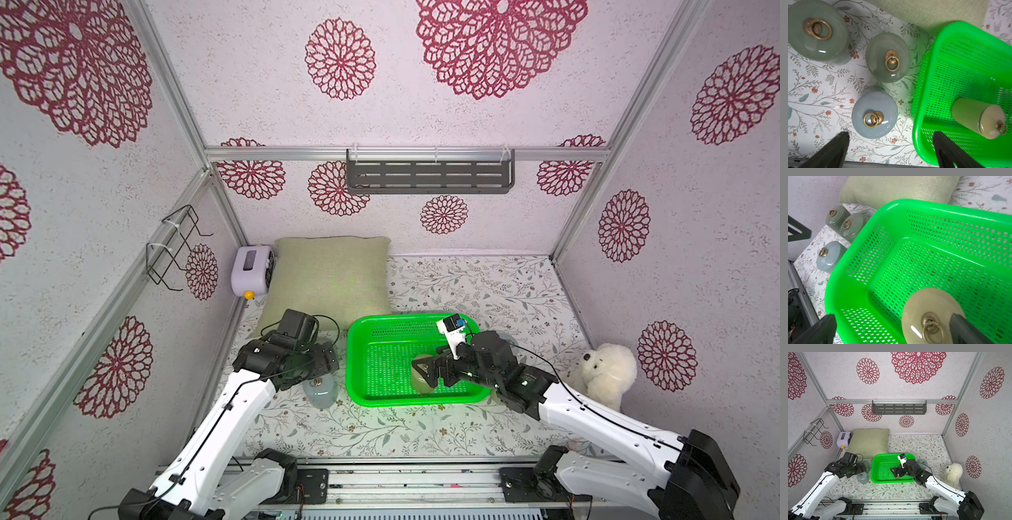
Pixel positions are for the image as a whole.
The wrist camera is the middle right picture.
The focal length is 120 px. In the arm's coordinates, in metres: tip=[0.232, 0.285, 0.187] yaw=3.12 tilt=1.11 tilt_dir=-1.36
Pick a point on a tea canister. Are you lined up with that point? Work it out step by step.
Tea canister: at (931, 325)
Spot straight below the gripper: (919, 329)
Offset right in the picture ≈ 0.016 m
Offset up in the picture ≈ 0.003 m
Picture right, in the arm's axes = (cos(yaw), sin(yaw)) = (cos(3.12), sin(3.12)) = (-1.000, 0.022)
Picture up, in the arm's axes = (-sin(yaw), cos(yaw)) = (-0.022, -1.000)
Move = offset right × picture right + offset up × picture up = 0.016 × (-1.000, 0.022) + 0.003 × (-0.022, -1.000) = (-0.016, -0.003) m
New position = tip + move = (0.232, 0.285) + (-0.016, -0.003) = (0.216, 0.282) m
Distance to move = √((-0.016)² + (-0.003)²) = 0.016 m
Lined up (within 0.02 m)? 0.016 < 0.02, so yes
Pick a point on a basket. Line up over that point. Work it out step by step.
Basket: at (947, 207)
Spot straight below the gripper: (919, 329)
Offset right in the picture ≈ 0.071 m
Offset up in the picture ≈ 0.172 m
Picture right, in the arm's axes = (cos(yaw), sin(yaw)) = (cos(3.12), sin(3.12)) = (-1.000, 0.022)
Picture up, in the arm's axes = (-sin(yaw), cos(yaw)) = (-0.022, -1.000)
Move = offset right × picture right + offset up × picture up = 0.071 × (-1.000, 0.022) + 0.172 × (-0.022, -1.000) = (-0.075, -0.170) m
New position = tip + move = (0.232, 0.285) + (-0.075, -0.170) = (0.157, 0.115) m
Distance to move = √((-0.075)² + (-0.170)²) = 0.186 m
Lined up already (within 0.02 m)? 0.186 ≥ 0.02, so no
